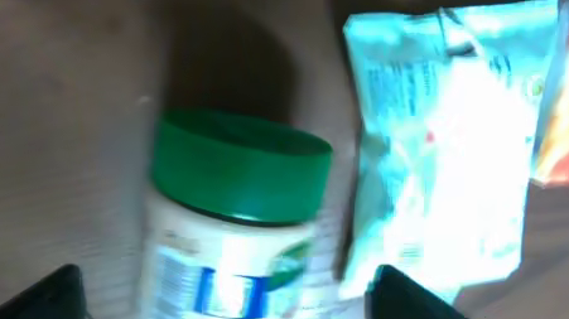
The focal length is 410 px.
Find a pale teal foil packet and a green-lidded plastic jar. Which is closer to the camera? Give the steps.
Pale teal foil packet: at (451, 64), depth ≈ 15.6 cm
Green-lidded plastic jar: at (240, 167), depth ≈ 12.8 cm
Depths: 12.8 < 15.6
Answer: green-lidded plastic jar
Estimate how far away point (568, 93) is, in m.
0.155
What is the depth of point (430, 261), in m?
0.183
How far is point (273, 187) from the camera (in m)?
0.127
